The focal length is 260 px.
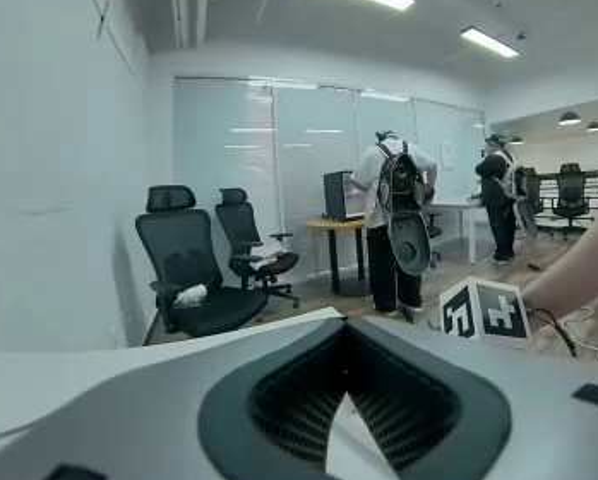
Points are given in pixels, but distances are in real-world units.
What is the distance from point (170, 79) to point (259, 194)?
5.162 feet

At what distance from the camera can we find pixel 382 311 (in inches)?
85.59

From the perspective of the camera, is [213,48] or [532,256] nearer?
[213,48]

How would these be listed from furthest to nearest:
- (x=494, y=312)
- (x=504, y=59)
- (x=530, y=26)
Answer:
(x=504, y=59) > (x=530, y=26) > (x=494, y=312)

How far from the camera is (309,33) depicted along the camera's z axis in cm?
266.7

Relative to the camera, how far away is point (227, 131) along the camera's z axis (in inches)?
103.84

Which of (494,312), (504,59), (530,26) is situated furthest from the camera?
(504,59)

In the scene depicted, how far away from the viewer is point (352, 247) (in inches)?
131.10

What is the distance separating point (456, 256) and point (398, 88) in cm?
265.8

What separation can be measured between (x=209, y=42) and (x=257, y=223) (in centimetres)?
214.0

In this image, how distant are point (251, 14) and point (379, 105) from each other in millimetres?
2081

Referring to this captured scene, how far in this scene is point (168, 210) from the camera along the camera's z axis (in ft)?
5.679

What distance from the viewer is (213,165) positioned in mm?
2650

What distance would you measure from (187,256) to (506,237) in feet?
11.359

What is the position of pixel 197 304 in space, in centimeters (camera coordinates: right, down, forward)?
(-62.8, 40.6, 160.2)

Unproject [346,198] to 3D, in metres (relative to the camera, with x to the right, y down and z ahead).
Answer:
(0.462, -0.404, 2.448)

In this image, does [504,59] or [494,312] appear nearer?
[494,312]

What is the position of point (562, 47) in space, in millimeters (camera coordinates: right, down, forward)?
(4494, -3199, 2264)

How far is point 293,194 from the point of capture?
301.3 centimetres

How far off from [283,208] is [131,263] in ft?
5.517

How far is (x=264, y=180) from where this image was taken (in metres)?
2.873

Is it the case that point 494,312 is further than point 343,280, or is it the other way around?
point 343,280

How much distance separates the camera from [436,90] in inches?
137.69
